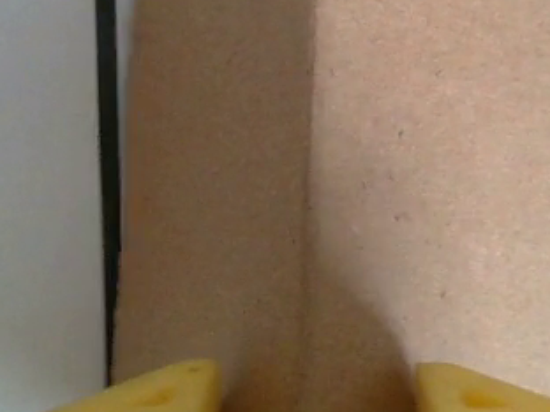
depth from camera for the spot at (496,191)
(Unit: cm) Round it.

Around 11 cm

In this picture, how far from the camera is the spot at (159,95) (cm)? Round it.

Around 11 cm

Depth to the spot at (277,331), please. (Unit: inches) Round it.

Around 3 in

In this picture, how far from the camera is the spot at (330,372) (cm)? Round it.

Around 9 cm

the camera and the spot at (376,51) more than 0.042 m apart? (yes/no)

Yes

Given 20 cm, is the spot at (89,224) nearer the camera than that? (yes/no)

Yes

